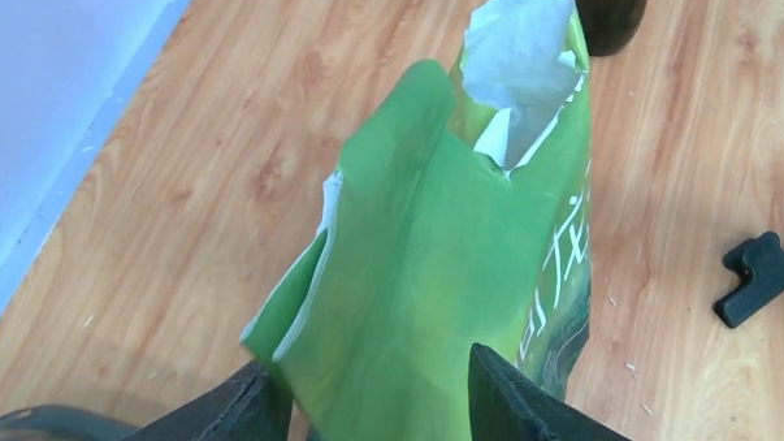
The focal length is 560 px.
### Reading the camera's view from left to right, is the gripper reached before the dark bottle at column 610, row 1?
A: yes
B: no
A

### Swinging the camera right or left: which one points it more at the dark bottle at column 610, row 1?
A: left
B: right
B

